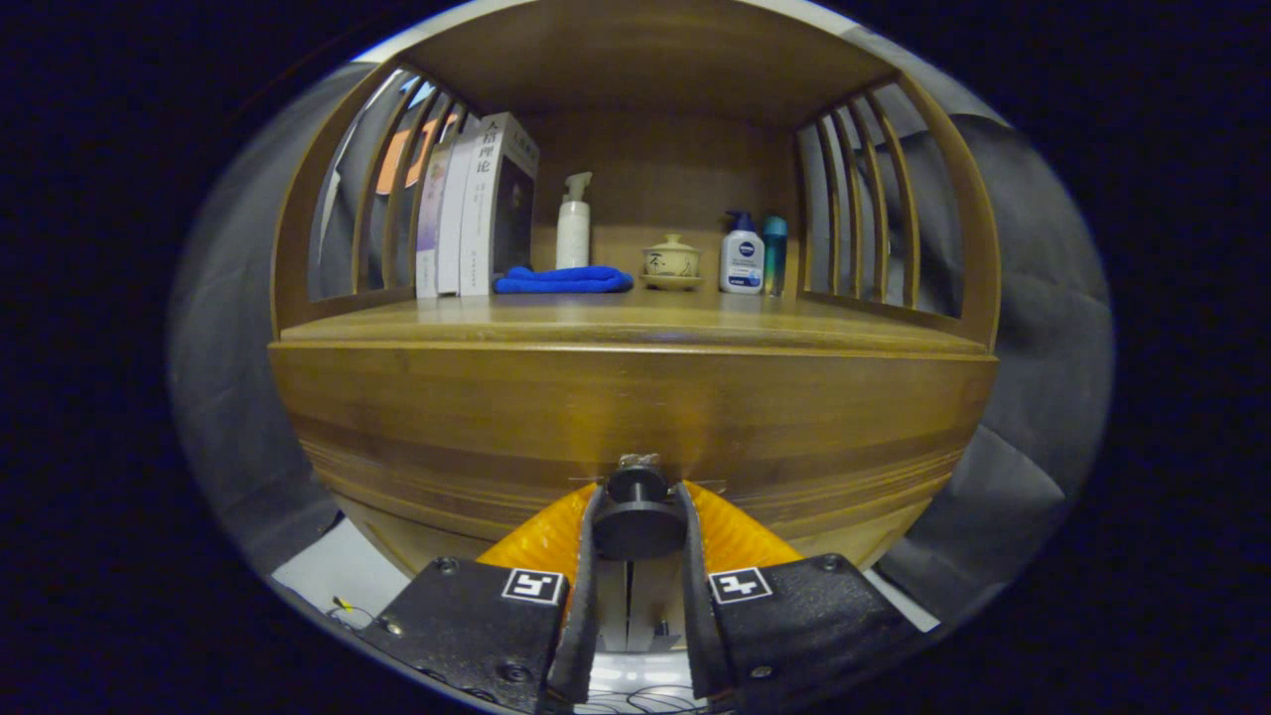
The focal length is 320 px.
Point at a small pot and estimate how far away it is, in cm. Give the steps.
Pixel: (672, 259)
Edges: (643, 255), (699, 255)
Size in pixels = 699 - 643 = 56 px
Real size: about 7.0 cm
Depth = focal length * real size / size in pixels = 320 * 7.0 / 56 = 40.0 cm
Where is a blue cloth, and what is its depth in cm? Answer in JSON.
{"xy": [593, 279], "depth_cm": 32.1}
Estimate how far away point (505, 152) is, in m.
0.263
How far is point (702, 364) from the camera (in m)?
0.118
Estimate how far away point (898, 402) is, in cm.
12.7
